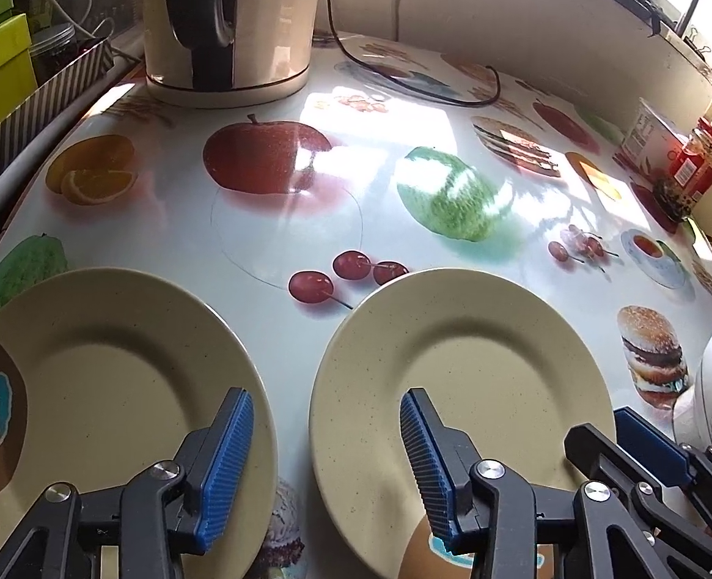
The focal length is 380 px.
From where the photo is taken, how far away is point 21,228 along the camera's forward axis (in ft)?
0.507

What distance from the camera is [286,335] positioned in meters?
0.159

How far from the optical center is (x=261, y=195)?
0.201m

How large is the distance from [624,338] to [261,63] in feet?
1.044

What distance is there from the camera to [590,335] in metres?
0.201

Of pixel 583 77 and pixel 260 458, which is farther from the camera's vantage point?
pixel 583 77

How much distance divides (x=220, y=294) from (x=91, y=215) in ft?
0.318

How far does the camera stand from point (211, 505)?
6.6cm

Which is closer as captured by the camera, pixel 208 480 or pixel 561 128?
pixel 208 480

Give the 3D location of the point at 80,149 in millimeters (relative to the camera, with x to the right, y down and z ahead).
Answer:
(-188, -101, 197)

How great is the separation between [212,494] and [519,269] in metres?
0.203

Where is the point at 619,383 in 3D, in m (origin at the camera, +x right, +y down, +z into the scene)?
(0.165, 0.056, 0.186)

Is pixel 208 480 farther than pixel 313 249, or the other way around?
pixel 313 249

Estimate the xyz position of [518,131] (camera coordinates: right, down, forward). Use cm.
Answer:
(16.6, -15.9, 33.1)

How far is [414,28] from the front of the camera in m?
0.432

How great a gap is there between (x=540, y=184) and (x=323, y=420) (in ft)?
0.862

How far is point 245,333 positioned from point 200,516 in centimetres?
9.9

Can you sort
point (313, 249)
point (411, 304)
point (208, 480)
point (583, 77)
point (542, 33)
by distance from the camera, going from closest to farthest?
point (208, 480), point (411, 304), point (313, 249), point (542, 33), point (583, 77)

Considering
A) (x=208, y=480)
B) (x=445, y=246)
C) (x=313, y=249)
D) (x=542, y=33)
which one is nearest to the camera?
(x=208, y=480)

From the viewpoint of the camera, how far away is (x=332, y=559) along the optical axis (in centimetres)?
11.3

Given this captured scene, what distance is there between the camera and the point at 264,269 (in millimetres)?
175

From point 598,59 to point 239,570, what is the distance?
0.703 meters

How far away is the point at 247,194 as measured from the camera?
20.0 centimetres
